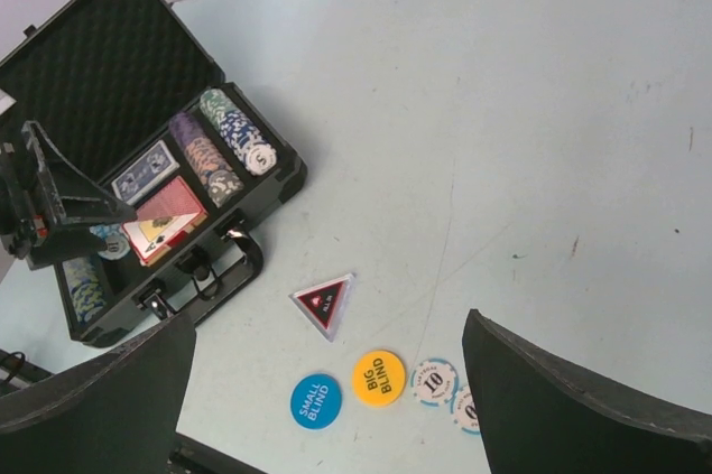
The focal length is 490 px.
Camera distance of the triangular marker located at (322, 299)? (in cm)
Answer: about 49.5cm
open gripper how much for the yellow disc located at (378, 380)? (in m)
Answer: about 0.048m
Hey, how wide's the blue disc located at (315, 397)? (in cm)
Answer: about 4.9cm
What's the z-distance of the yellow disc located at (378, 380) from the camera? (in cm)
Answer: about 43.1cm
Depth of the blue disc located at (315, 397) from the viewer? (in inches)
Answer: about 17.7in
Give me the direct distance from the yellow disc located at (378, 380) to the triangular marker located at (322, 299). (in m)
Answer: about 0.107m
